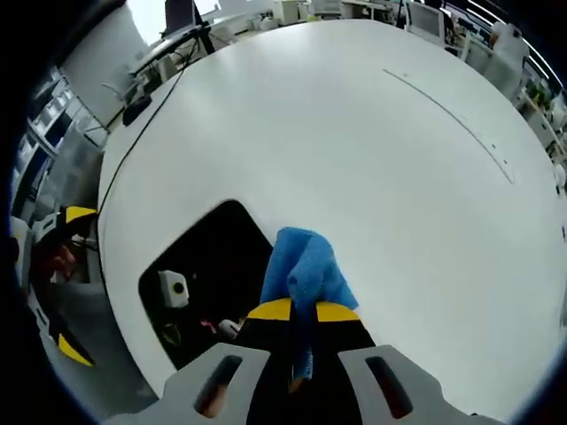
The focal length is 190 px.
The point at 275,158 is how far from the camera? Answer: 17.6 centimeters
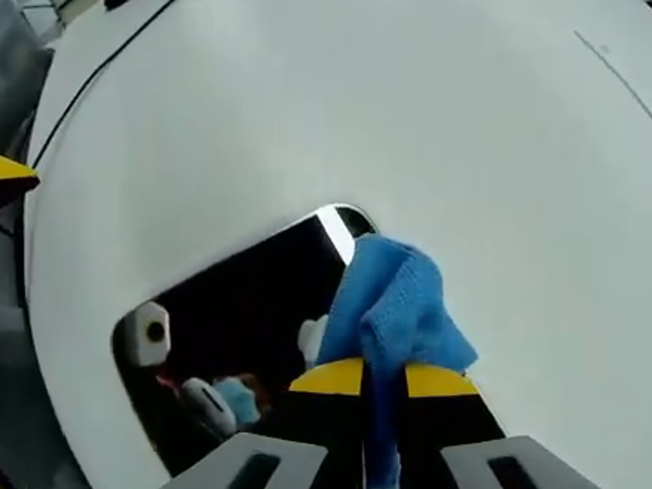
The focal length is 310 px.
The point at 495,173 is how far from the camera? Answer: 15.8 centimeters
